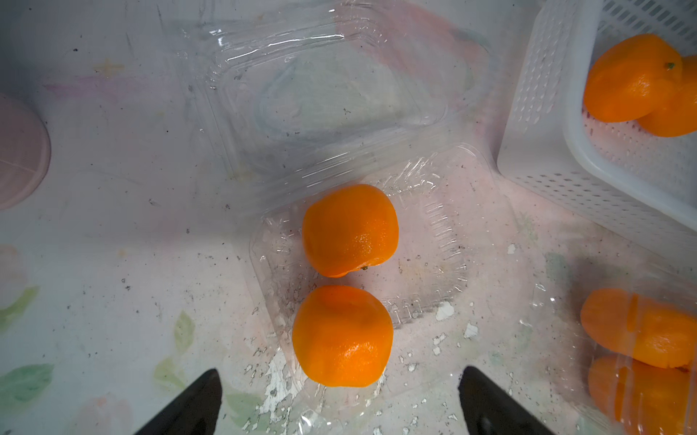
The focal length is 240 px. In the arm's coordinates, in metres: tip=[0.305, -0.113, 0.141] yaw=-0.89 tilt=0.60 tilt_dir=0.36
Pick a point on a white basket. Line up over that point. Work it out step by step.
White basket: pixel (618, 174)
Going straight down, the gripper lands at: (319, 323)
Error right in the image ≈ 0.192 m
Error up in the image ≈ 0.091 m
Image right, in the arm's axes = (cos(yaw), sin(yaw)) = (cos(-0.89), sin(-0.89)) = (0.629, -0.777)
Image up, in the arm's axes = (-sin(yaw), cos(yaw)) = (0.777, 0.629)
Move = error right · image right + error up · image up = 0.192 · (0.629, -0.777) + 0.091 · (0.777, 0.629) = (0.191, -0.092) m
Target = tip + move = (0.305, -0.113) + (0.191, -0.092) = (0.496, -0.205) m
Length of the move = √(0.191² + (-0.092)²) = 0.212 m
Already lined up (within 0.02 m)? 0.212 ≥ 0.02, so no
